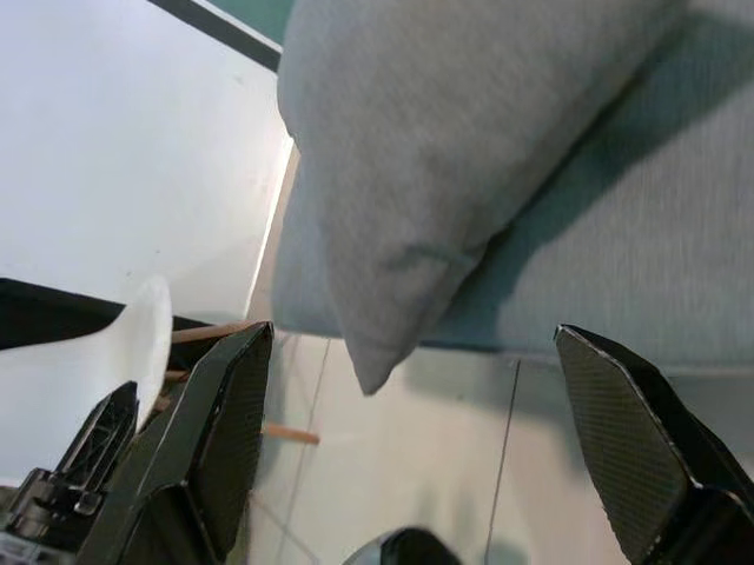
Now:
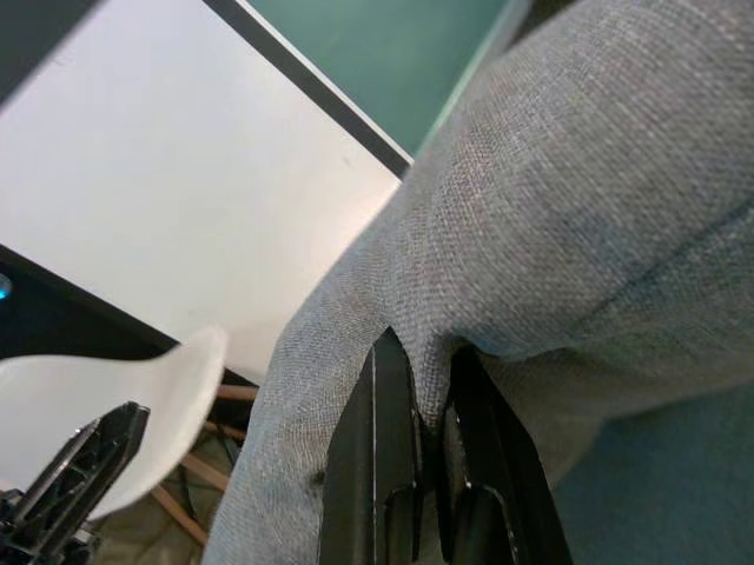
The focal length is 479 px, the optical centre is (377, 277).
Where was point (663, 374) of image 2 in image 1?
on the gripper
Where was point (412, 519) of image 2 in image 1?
on the gripper
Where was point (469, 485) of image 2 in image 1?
on the gripper
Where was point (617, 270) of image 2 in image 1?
out of view
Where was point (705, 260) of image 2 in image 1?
out of view
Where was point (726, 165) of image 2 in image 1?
out of view
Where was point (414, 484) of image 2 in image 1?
on the gripper
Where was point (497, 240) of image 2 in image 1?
out of view
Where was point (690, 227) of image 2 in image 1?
out of view
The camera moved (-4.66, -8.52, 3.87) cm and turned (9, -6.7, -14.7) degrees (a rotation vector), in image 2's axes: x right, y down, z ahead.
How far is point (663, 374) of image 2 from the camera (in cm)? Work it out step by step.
Same point in image 1: it moves with the camera, so can't triangulate
Depth ≈ 8.8 cm
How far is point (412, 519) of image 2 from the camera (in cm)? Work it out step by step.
Same point in image 1: it moves with the camera, so can't triangulate
Depth ≈ 6.6 cm
